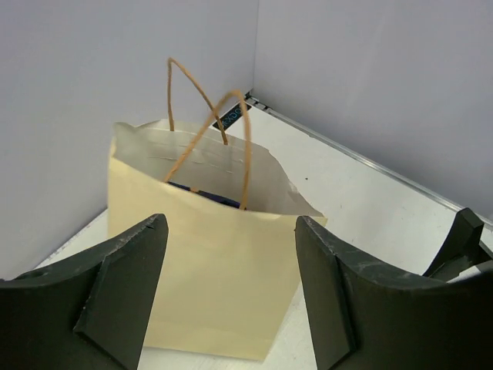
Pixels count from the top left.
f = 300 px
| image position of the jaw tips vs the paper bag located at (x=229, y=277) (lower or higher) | higher |
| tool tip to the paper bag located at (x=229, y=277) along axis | 0.045 meters |
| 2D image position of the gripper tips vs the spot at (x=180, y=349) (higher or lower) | higher |
